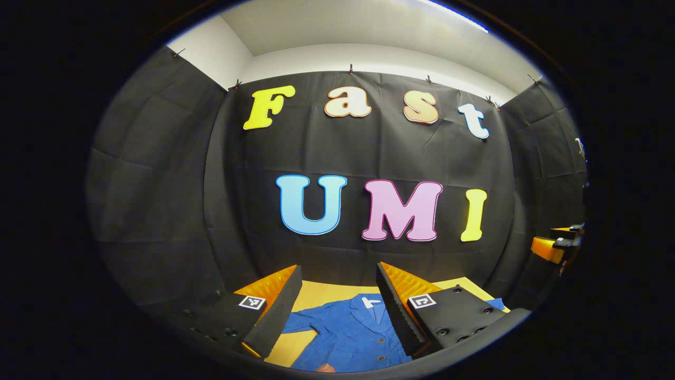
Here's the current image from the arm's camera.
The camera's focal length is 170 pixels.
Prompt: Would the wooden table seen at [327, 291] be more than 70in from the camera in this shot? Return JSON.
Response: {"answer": false}

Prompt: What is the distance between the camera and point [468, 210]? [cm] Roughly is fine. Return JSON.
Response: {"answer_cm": 72}

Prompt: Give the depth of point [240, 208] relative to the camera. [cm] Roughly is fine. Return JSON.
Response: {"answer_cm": 88}

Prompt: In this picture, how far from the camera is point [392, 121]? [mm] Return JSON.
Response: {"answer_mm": 758}

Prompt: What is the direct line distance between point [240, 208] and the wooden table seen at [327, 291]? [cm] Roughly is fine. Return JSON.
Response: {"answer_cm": 73}

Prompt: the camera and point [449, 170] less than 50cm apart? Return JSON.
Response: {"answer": false}

